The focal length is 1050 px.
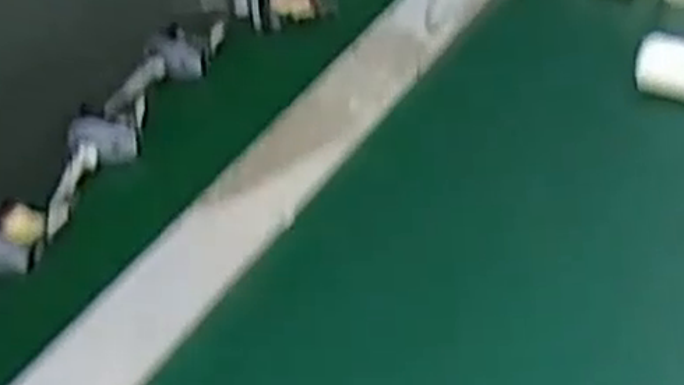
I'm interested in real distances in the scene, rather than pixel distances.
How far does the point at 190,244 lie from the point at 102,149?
10.8cm

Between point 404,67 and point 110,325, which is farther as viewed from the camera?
point 404,67

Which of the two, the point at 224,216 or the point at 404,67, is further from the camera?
the point at 404,67

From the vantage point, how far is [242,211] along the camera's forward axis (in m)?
0.52

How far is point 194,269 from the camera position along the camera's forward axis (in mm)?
487

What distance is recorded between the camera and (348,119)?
56.9 cm

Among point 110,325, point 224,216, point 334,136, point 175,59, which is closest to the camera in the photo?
point 110,325

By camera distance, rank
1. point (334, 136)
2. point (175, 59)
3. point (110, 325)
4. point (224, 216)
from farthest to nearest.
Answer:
point (175, 59), point (334, 136), point (224, 216), point (110, 325)

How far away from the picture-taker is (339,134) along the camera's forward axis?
1.848ft

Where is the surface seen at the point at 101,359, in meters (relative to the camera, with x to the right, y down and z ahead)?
(-0.101, 0.070, 0.452)

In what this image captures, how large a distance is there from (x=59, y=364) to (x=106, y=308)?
33 millimetres

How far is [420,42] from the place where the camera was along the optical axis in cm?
61.3

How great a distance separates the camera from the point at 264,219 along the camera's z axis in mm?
512

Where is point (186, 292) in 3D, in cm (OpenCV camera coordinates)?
(-7.0, 4.5, 48.0)

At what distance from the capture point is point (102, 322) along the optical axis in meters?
0.46

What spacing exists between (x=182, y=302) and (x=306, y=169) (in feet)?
0.34

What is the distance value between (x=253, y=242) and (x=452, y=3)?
22.8cm

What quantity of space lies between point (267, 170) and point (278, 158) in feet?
0.04

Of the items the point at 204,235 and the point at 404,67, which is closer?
the point at 204,235

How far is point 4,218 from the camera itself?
1.760ft

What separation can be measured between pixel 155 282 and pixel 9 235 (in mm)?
90

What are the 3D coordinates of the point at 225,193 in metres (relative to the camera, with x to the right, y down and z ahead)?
(-0.058, 0.000, 0.531)

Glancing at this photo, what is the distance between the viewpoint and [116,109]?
0.60m
